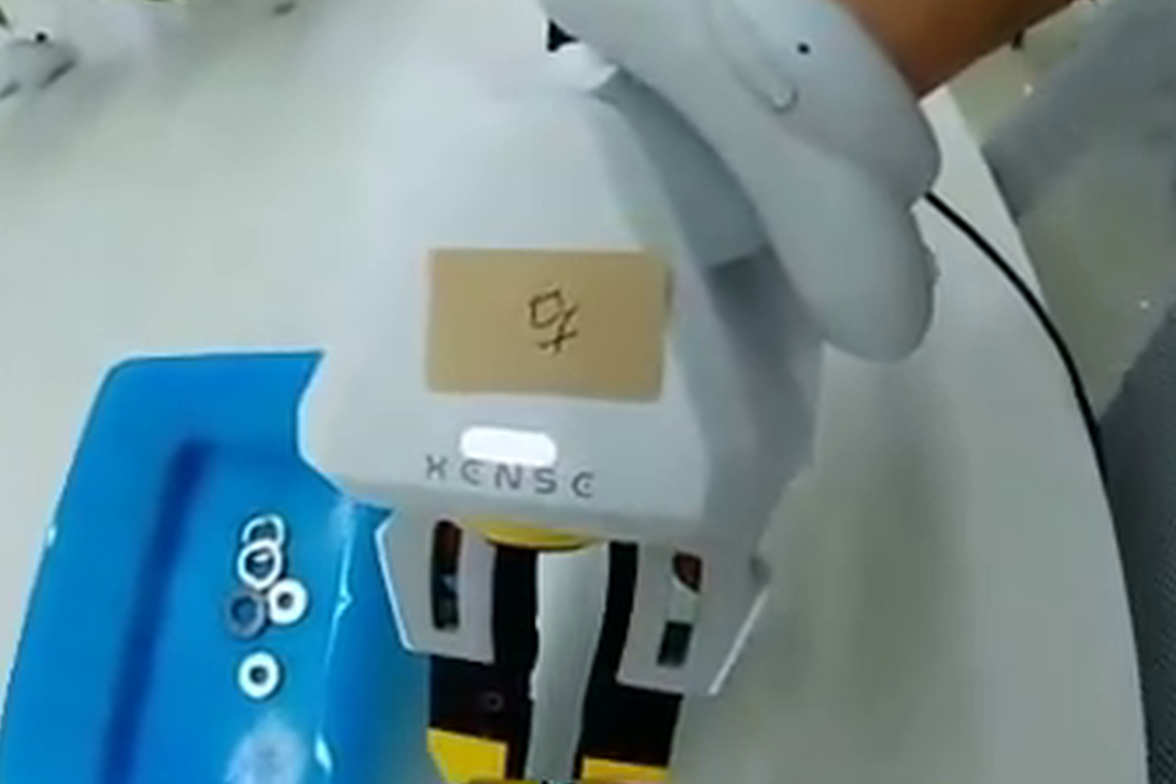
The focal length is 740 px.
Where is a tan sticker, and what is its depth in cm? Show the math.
Position in the image: (565, 323)
Opposite edges: (428, 315), (662, 328)
Size in the image = sqrt((662 - 428)**2 + (328 - 315)**2) = 234 px
Real size ~ 2.5 cm
Depth = focal length * real size / size in the image = 740 * 2.5 / 234 = 7.9 cm
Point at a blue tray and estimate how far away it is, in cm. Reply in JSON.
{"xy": [131, 743], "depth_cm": 22.0}
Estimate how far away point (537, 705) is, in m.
0.227
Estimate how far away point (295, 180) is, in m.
0.368
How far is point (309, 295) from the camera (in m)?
0.322
